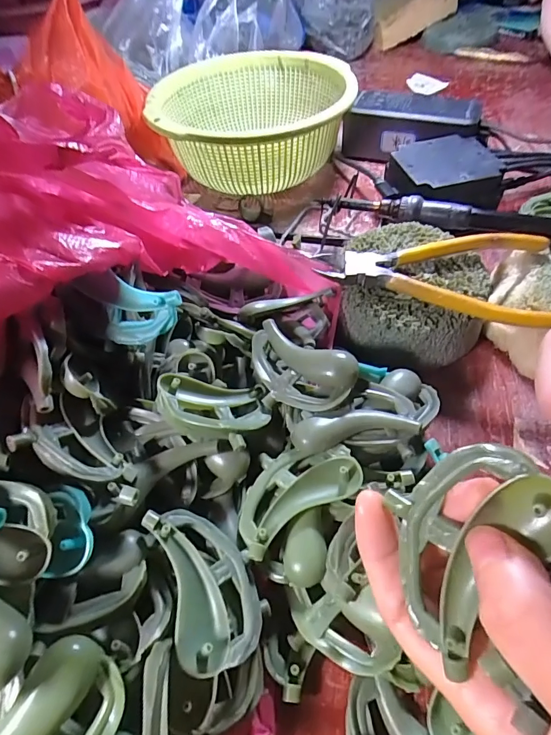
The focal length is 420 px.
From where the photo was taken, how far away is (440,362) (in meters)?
0.283

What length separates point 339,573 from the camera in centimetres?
18.4

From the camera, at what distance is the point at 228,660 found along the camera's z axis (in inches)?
6.42

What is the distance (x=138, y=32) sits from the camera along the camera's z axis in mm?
482

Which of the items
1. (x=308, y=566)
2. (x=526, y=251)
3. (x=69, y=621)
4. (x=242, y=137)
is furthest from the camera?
(x=242, y=137)

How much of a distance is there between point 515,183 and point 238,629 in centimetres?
39.8

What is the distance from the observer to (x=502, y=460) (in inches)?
4.71

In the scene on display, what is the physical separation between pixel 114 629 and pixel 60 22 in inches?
15.00

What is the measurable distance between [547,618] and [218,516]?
14.5cm

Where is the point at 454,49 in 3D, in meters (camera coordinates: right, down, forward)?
(0.254, -0.452, 0.603)

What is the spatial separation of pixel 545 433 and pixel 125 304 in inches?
9.98

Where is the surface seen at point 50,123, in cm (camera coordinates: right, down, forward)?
(-12.0, -13.0, 22.6)

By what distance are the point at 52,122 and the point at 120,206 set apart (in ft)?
0.173

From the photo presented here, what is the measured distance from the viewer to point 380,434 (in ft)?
0.742

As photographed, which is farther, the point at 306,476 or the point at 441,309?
the point at 441,309

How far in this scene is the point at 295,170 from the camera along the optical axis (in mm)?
407

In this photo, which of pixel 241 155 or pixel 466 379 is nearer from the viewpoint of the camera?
pixel 466 379

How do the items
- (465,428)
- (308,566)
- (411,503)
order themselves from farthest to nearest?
(465,428)
(308,566)
(411,503)

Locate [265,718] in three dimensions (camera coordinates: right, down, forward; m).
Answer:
(-0.004, 0.150, 0.181)

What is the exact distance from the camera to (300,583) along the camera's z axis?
0.641ft

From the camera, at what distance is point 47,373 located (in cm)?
19.0

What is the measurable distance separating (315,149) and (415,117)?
0.367 feet
